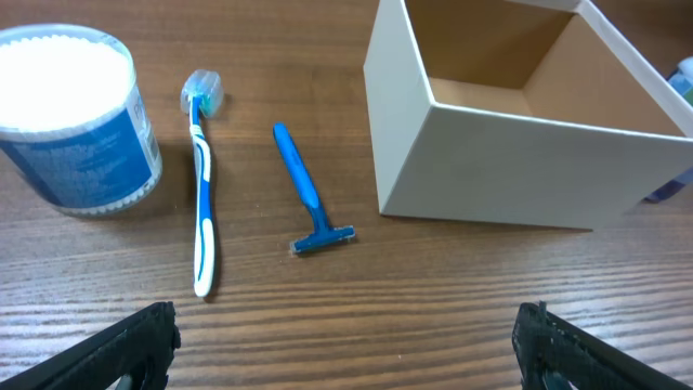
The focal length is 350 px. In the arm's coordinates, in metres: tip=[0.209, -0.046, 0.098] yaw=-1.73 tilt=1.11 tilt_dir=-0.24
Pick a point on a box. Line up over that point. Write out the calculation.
Box: at (533, 124)
Where the gripper would land: (308, 388)
Error right in the image ~ 0.110 m
Error up in the image ~ 0.122 m
Image right, in the arm's axes = (cos(yaw), sin(yaw)) = (cos(-1.73), sin(-1.73)) = (-0.159, -0.987)
Image up, in the arm's axes = (-sin(yaw), cos(yaw)) = (0.987, -0.159)
Move = error right * image right + error up * image up = 0.110 * (-0.159, -0.987) + 0.122 * (0.987, -0.159) = (0.103, -0.128) m
Goal = tip + move = (0.209, -0.046) + (0.103, -0.128) = (0.312, -0.174) m
Length of the move = sqrt(0.103**2 + (-0.128)**2) = 0.164 m
Lined up already (within 0.02 m)? 0.164 >= 0.02, so no
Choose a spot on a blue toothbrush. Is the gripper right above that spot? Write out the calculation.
Blue toothbrush: at (203, 91)
Where the gripper would land: (308, 388)
Error right in the image ~ -0.100 m
Error up in the image ~ 0.201 m
Image right, in the arm's axes = (cos(yaw), sin(yaw)) = (cos(-1.73), sin(-1.73)) = (-0.159, -0.987)
Image up, in the arm's axes = (-sin(yaw), cos(yaw)) = (0.987, -0.159)
Move = error right * image right + error up * image up = -0.100 * (-0.159, -0.987) + 0.201 * (0.987, -0.159) = (0.214, 0.067) m
Goal = tip + move = (0.209, -0.046) + (0.214, 0.067) = (0.423, 0.021) m
Length of the move = sqrt(0.214**2 + 0.067**2) = 0.224 m
Lined up (within 0.02 m)? 0.224 >= 0.02, so no
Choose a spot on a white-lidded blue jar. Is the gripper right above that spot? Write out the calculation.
White-lidded blue jar: at (78, 141)
Where the gripper would land: (308, 388)
Error right in the image ~ -0.128 m
Error up in the image ~ 0.094 m
Image right, in the arm's axes = (cos(yaw), sin(yaw)) = (cos(-1.73), sin(-1.73)) = (-0.159, -0.987)
Image up, in the arm's axes = (-sin(yaw), cos(yaw)) = (0.987, -0.159)
Move = error right * image right + error up * image up = -0.128 * (-0.159, -0.987) + 0.094 * (0.987, -0.159) = (0.113, 0.111) m
Goal = tip + move = (0.209, -0.046) + (0.113, 0.111) = (0.322, 0.065) m
Length of the move = sqrt(0.113**2 + 0.111**2) = 0.158 m
Lined up (within 0.02 m)? 0.158 >= 0.02, so no
